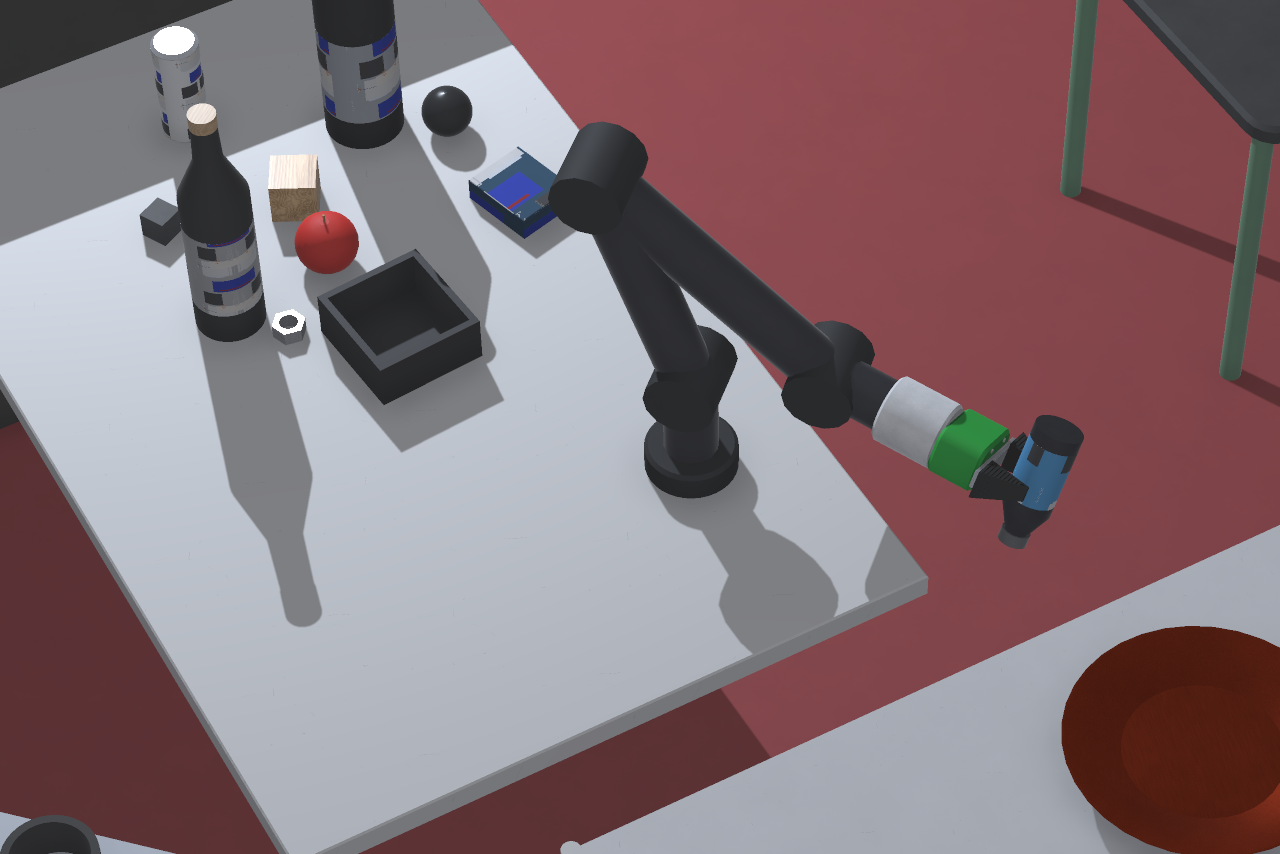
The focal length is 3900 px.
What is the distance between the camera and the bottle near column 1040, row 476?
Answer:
Around 3.83 metres.
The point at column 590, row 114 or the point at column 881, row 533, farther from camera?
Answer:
The point at column 590, row 114.
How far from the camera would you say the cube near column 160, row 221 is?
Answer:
Around 4.22 metres.
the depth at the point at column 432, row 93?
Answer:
Around 4.31 metres.
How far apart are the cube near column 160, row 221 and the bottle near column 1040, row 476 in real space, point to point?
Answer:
Around 1.03 metres.
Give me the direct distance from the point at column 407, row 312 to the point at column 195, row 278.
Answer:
Around 0.23 metres.
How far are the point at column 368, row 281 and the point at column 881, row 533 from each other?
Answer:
Around 0.62 metres.
